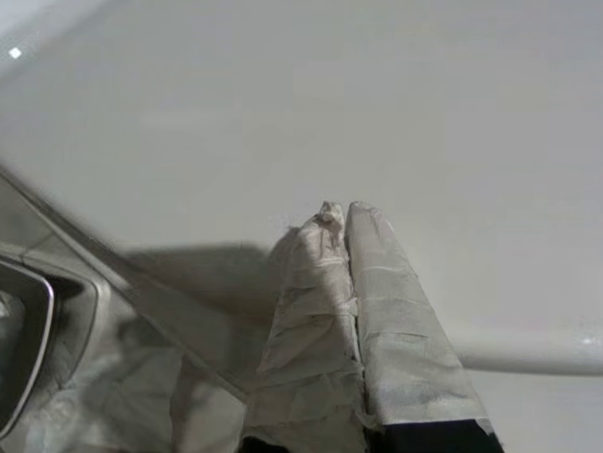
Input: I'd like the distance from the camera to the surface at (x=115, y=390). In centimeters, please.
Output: ~76.1 cm
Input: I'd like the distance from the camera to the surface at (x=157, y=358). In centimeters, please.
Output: ~77.8 cm
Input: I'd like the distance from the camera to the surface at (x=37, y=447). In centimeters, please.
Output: ~72.5 cm
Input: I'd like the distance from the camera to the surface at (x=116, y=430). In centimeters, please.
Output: ~75.8 cm
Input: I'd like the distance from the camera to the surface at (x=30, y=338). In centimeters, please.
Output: ~49.9 cm
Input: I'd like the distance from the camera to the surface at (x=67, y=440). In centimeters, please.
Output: ~73.3 cm
